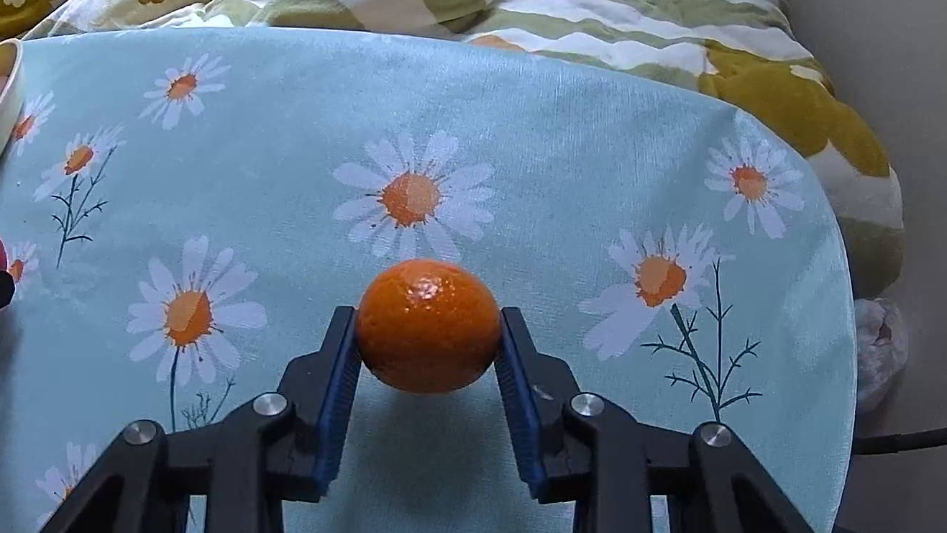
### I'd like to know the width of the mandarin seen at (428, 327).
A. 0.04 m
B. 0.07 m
A. 0.04 m

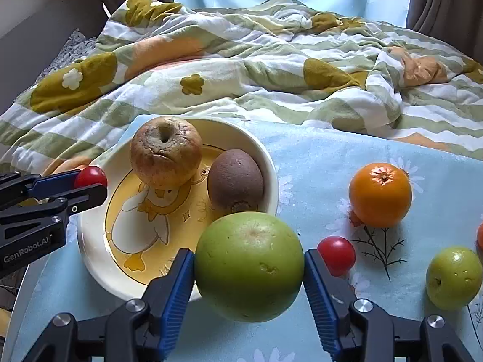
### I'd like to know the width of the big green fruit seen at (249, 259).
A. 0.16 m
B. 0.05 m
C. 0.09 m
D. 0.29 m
B. 0.05 m

